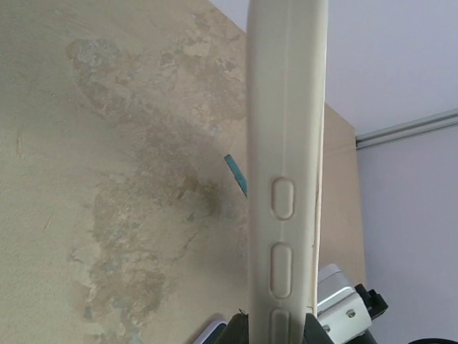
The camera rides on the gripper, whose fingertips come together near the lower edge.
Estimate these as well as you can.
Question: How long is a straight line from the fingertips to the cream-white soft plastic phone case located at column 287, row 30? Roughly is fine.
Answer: 8 cm

